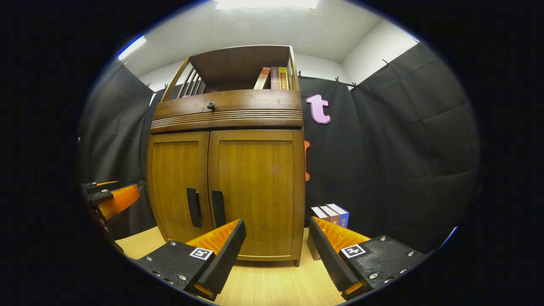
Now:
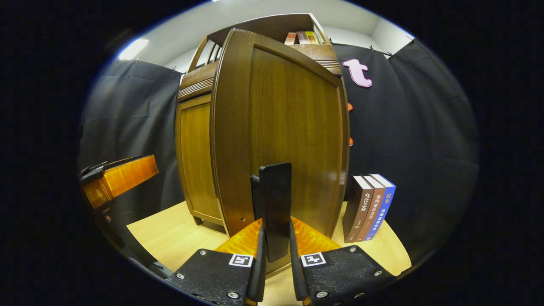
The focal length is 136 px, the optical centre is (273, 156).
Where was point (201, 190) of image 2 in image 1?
[174, 220]
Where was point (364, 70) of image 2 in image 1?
[324, 106]
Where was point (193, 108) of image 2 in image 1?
[165, 144]
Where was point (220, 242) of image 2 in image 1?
hidden
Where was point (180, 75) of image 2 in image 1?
[152, 94]
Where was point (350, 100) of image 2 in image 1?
[308, 138]
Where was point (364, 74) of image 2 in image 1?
[323, 110]
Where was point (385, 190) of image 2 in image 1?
[339, 216]
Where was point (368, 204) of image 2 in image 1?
hidden
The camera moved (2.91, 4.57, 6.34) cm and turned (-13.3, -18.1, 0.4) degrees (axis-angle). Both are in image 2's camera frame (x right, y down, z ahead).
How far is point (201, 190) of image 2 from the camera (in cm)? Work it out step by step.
Same point in image 1: (174, 220)
Lens distortion: too large to triangulate
Depth by eye ~ 44.1 cm
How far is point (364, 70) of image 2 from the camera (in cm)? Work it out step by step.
Same point in image 1: (324, 106)
Lens distortion: too large to triangulate
Depth by eye ~ 61.8 cm
